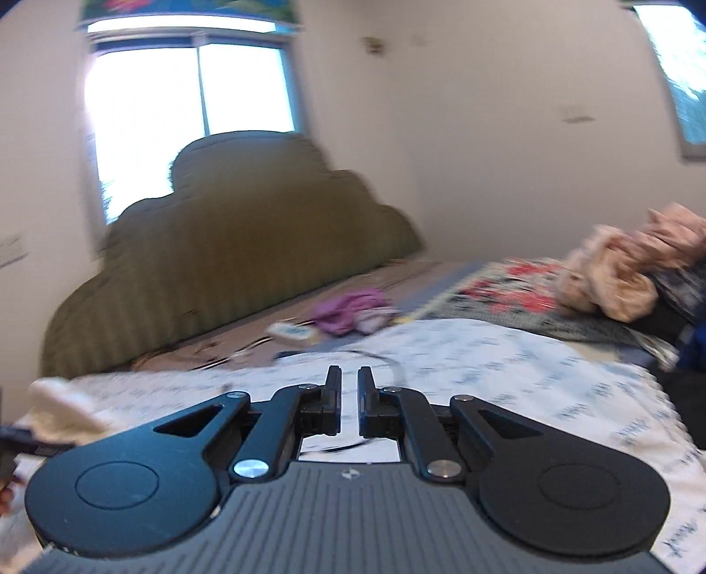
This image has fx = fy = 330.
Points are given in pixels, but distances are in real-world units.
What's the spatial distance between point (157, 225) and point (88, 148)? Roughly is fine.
0.45m
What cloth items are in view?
white-and-blue sheet, purple cloth, peach cloth, floral fabric
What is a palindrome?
A palindrome is a word or phrase that reads the same forwards and backwards.
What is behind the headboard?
A bright window is behind the headboard.
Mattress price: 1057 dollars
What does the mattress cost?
1057 dollars
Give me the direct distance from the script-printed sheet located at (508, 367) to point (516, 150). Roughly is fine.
1.59m
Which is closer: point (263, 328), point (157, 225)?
point (157, 225)
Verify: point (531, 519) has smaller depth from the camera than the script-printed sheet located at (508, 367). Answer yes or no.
yes
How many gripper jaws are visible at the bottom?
two
